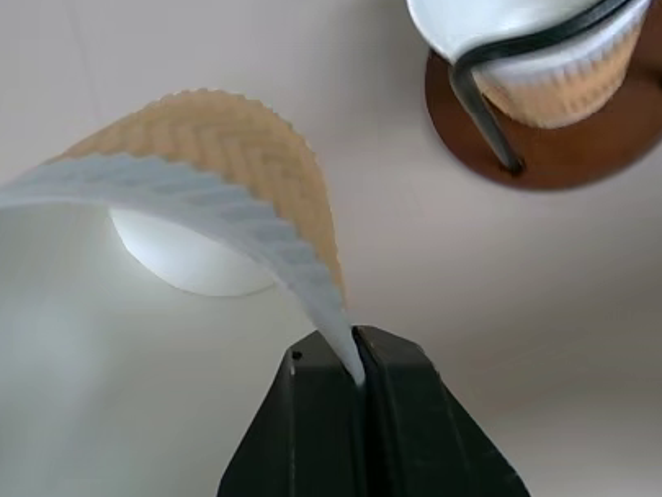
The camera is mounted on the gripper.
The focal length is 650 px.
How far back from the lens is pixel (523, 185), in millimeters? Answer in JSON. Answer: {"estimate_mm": 274}
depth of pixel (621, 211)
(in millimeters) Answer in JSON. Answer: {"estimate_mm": 271}
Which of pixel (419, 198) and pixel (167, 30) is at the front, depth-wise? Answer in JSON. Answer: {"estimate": "pixel (419, 198)"}
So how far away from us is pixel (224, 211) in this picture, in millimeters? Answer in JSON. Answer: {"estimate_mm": 76}
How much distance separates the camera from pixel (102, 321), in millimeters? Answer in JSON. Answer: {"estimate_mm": 146}
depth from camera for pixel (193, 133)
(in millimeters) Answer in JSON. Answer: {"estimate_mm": 92}
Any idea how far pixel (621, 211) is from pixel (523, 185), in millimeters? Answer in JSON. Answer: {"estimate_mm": 40}
